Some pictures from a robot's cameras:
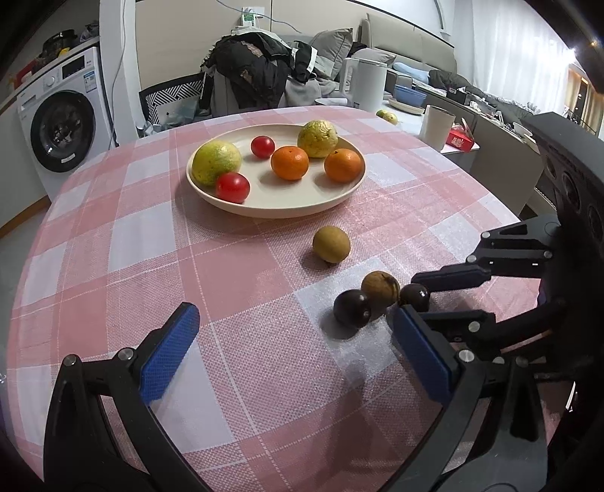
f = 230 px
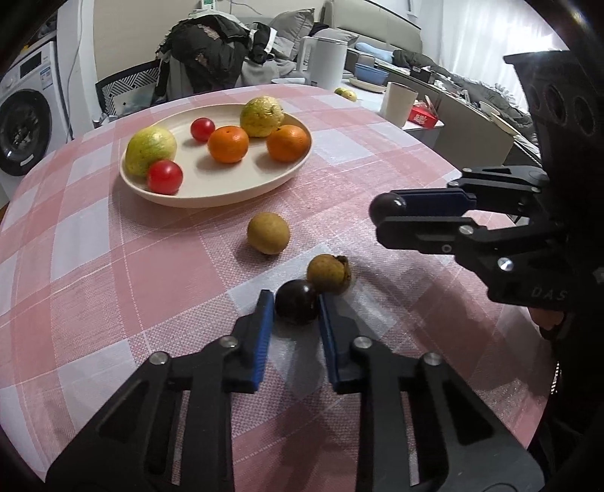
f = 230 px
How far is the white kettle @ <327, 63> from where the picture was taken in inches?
In camera coordinates, the white kettle @ <327, 63> has a depth of 26.4 inches.
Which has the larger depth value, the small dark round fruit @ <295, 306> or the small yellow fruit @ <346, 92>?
Of the small dark round fruit @ <295, 306> and the small yellow fruit @ <346, 92>, the one sitting further away is the small yellow fruit.
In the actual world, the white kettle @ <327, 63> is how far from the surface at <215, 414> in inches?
The distance of the white kettle @ <327, 63> from the surface at <215, 414> is about 36.8 inches.
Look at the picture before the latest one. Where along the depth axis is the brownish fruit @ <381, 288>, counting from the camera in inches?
The camera is separated from the brownish fruit @ <381, 288> by 5.4 inches.
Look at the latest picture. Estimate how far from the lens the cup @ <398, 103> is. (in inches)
The estimated depth of the cup @ <398, 103> from the camera is 21.5 inches.
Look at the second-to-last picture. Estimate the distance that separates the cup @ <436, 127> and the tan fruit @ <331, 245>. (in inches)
distance from the cup @ <436, 127> to the tan fruit @ <331, 245> is roughly 25.1 inches
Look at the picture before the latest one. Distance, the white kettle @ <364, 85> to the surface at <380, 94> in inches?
As the crow flies, the white kettle @ <364, 85> to the surface at <380, 94> is 3.1 inches.
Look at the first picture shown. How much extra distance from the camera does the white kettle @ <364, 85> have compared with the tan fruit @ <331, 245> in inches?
The depth of the white kettle @ <364, 85> minus the depth of the tan fruit @ <331, 245> comes out to 21.9 inches.
